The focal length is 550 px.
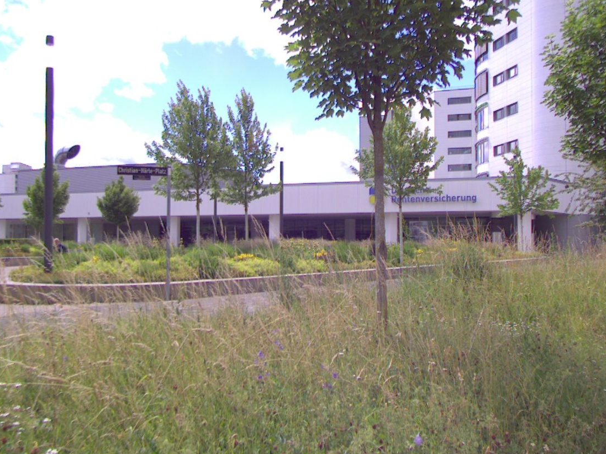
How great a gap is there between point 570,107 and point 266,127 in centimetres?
1289

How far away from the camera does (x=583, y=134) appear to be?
12.4 metres

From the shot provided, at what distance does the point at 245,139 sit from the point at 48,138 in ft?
35.8

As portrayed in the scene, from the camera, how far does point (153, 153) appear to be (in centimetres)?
1979

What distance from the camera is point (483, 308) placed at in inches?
290

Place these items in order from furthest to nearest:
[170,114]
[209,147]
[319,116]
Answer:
[170,114], [209,147], [319,116]

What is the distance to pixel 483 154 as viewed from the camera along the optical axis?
183 feet

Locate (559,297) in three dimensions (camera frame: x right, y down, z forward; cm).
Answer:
(332, 88, 727)

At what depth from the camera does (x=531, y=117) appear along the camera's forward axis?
158 ft

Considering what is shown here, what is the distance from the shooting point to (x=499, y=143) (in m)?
52.8

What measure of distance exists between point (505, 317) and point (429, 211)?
38549mm

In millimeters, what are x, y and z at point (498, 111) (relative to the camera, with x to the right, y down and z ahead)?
(18525, -10602, 53318)

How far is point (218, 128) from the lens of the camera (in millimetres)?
20628

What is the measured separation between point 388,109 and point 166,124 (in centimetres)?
1653

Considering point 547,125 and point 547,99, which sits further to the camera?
point 547,125

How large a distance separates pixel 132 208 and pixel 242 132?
2218 centimetres

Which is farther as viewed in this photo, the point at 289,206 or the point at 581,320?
the point at 289,206

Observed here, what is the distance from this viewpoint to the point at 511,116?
51026 mm

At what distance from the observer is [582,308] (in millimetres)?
6192

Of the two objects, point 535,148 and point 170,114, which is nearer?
point 170,114

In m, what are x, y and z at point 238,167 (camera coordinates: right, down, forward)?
(-2.76, -2.43, 23.35)

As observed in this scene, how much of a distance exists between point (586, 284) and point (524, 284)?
3.72ft

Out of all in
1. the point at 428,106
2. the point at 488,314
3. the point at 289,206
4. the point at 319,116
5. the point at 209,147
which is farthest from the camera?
the point at 289,206
